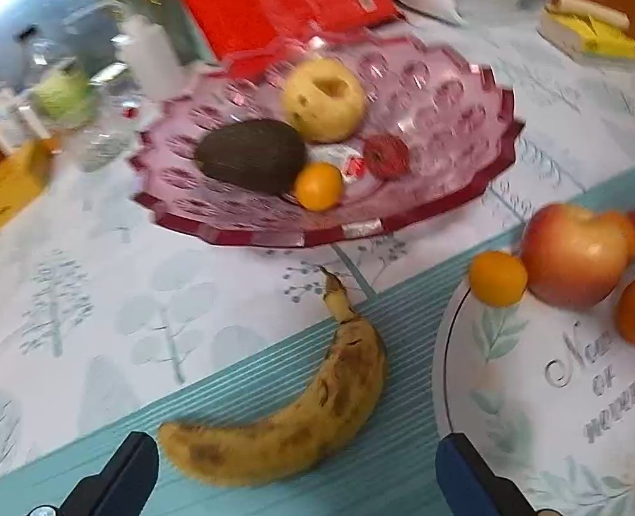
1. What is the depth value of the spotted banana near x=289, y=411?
17cm
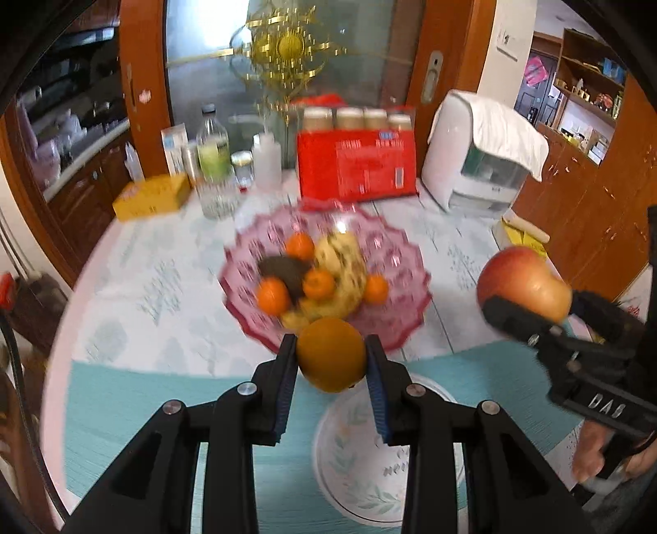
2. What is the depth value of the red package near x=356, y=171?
46cm
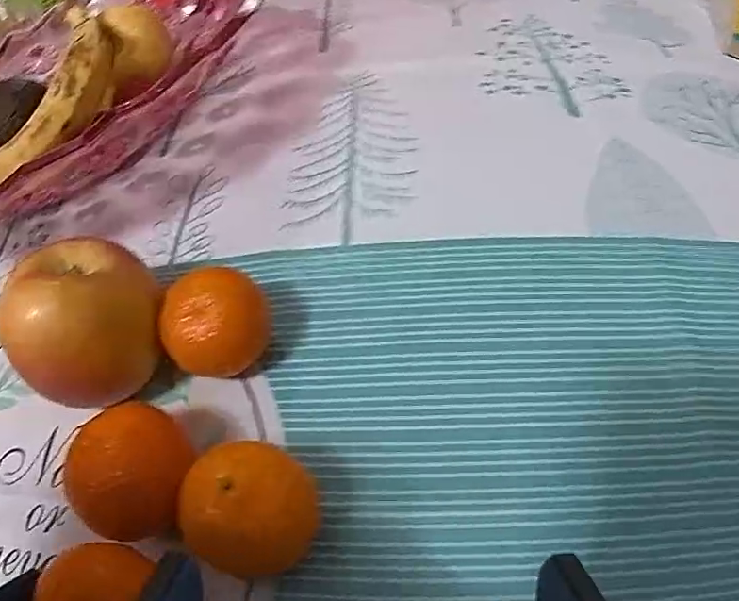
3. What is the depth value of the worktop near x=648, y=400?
18cm
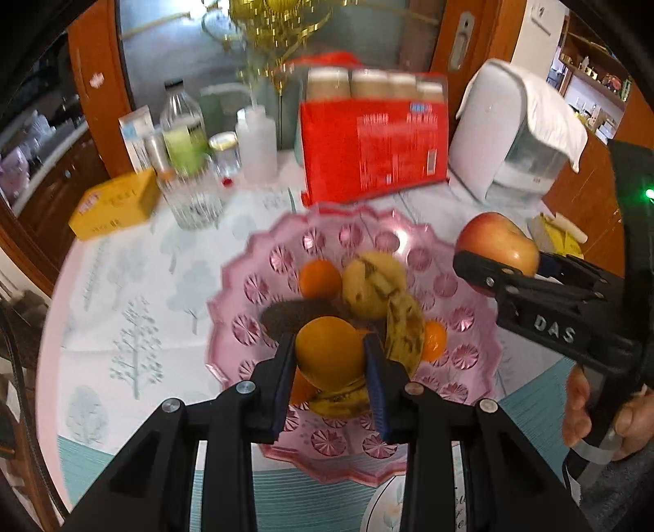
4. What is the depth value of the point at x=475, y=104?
32cm
